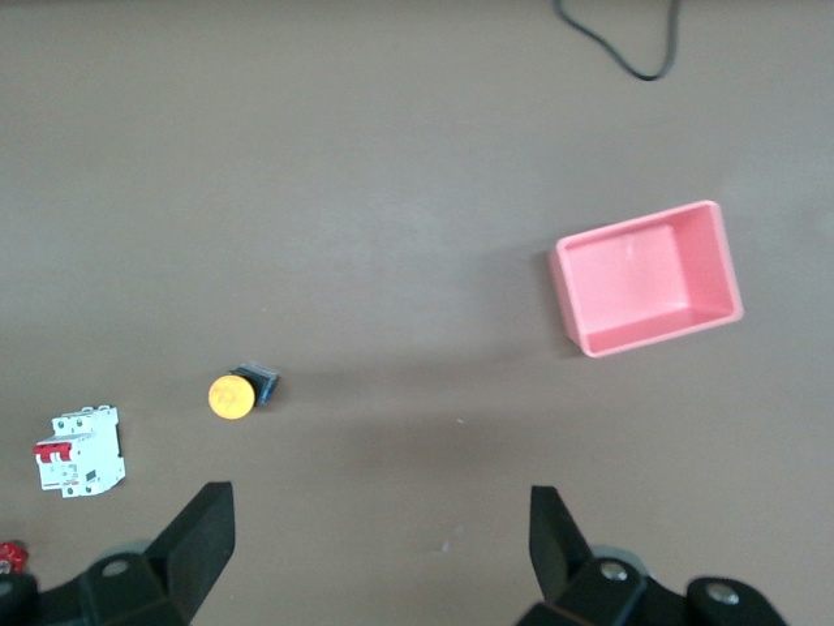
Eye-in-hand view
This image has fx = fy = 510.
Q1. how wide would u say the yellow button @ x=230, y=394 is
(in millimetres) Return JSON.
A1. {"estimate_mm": 40}

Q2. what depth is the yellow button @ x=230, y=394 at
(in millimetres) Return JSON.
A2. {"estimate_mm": 436}

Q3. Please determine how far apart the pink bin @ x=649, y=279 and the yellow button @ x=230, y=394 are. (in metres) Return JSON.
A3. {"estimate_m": 0.418}

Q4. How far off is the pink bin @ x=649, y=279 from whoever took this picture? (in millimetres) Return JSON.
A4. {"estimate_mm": 510}

